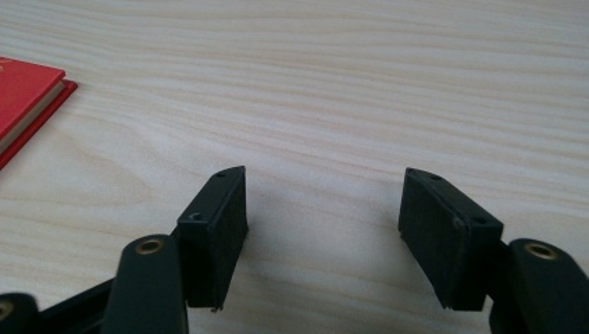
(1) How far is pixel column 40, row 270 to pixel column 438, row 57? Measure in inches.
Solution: 7.5 inches.
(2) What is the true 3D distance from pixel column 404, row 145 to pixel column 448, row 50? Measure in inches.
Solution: 2.8 inches.
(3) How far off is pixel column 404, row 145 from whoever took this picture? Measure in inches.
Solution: 5.0 inches.
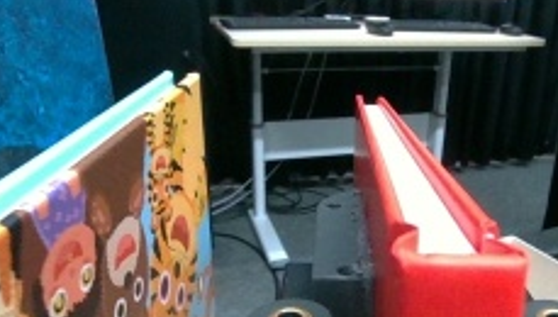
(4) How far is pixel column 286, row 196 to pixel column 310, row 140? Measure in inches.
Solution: 13.6 inches.
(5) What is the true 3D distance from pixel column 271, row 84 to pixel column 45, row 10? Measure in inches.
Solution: 77.7 inches.
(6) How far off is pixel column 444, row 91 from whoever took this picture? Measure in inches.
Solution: 83.2 inches.
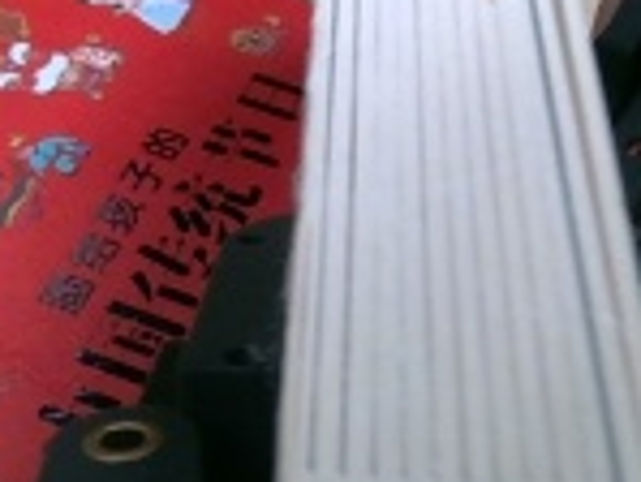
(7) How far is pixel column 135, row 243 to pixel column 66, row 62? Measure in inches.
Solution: 2.3 inches.
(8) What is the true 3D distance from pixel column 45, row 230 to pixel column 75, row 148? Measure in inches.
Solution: 0.9 inches.
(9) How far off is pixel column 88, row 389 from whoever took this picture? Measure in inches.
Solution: 6.9 inches.
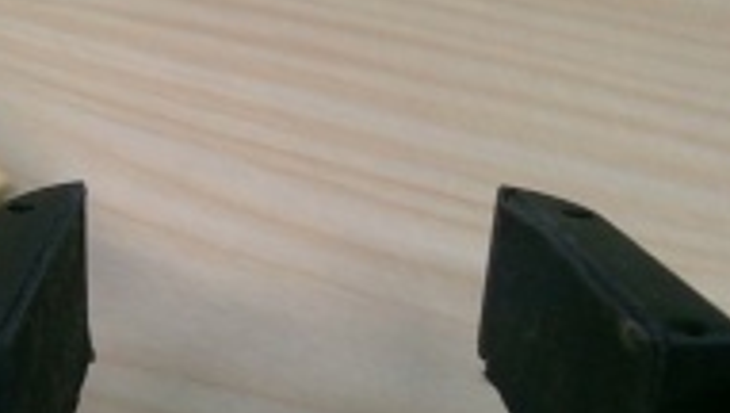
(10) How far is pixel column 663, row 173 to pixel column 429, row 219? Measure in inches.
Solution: 1.7 inches.
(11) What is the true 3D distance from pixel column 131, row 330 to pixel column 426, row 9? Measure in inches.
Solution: 3.5 inches.
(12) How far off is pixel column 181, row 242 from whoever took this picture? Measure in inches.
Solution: 5.2 inches.
